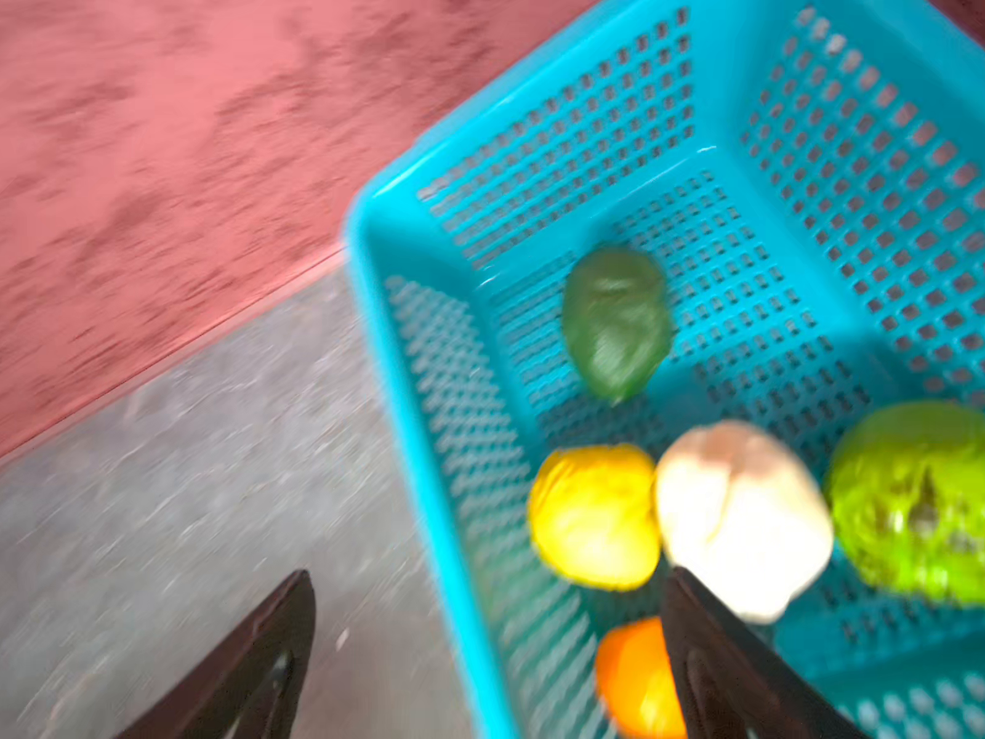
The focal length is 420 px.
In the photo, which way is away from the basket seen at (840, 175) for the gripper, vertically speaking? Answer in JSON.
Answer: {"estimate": "down"}
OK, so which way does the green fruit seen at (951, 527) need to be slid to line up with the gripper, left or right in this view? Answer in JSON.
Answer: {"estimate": "left"}
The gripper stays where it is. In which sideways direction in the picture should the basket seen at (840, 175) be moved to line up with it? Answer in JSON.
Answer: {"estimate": "left"}
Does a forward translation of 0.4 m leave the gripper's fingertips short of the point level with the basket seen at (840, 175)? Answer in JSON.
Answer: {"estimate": false}
